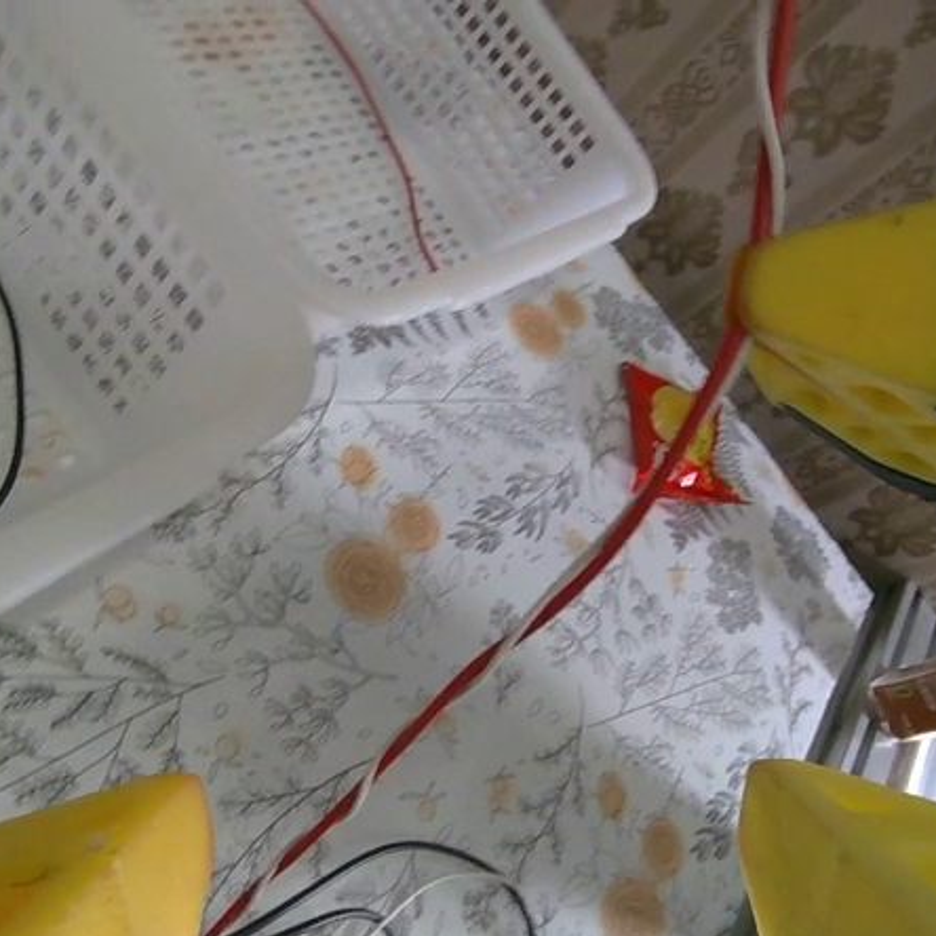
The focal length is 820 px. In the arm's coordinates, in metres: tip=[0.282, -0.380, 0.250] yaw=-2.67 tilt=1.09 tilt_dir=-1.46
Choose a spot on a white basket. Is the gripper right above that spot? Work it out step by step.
White basket: at (161, 211)
Going straight down, the gripper lands at: (75, 920)
Error right in the image ≈ -0.037 m (measured parallel to the ground, though from here the point appears right of the landing spot)
Error up in the image ≈ 0.204 m
Image right, in the arm's axes = (cos(yaw), sin(yaw)) = (cos(-2.67), sin(-2.67)) = (-0.891, -0.454)
Image up, in the arm's axes = (-sin(yaw), cos(yaw)) = (0.454, -0.891)
Move = error right × image right + error up × image up = -0.037 × (-0.891, -0.454) + 0.204 × (0.454, -0.891) = (0.126, -0.165) m
Target = tip + move = (0.282, -0.380) + (0.126, -0.165) = (0.408, -0.545) m
Length of the move = √(0.126² + (-0.165)²) = 0.208 m
Lined up (within 0.02 m)? 0.208 ≥ 0.02, so no
